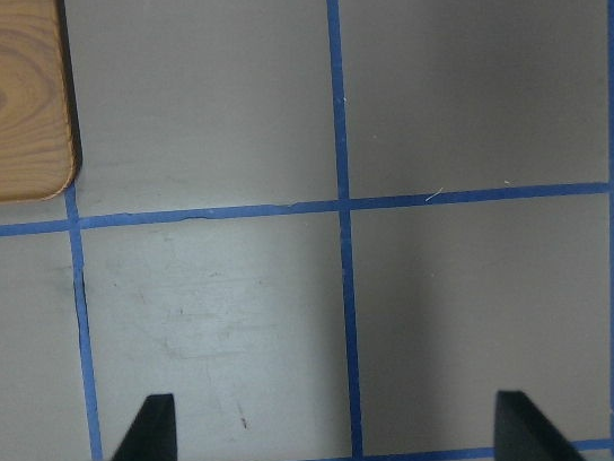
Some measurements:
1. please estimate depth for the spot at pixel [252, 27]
about 44.6 cm
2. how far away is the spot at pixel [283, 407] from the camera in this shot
about 48.6 cm
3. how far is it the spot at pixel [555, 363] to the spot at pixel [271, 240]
about 28.5 cm
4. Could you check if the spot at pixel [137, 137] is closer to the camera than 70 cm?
yes
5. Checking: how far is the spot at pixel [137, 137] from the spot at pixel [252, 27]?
about 13.9 cm
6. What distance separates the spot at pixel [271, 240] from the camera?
about 46.8 cm
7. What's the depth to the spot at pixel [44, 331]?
about 47.1 cm
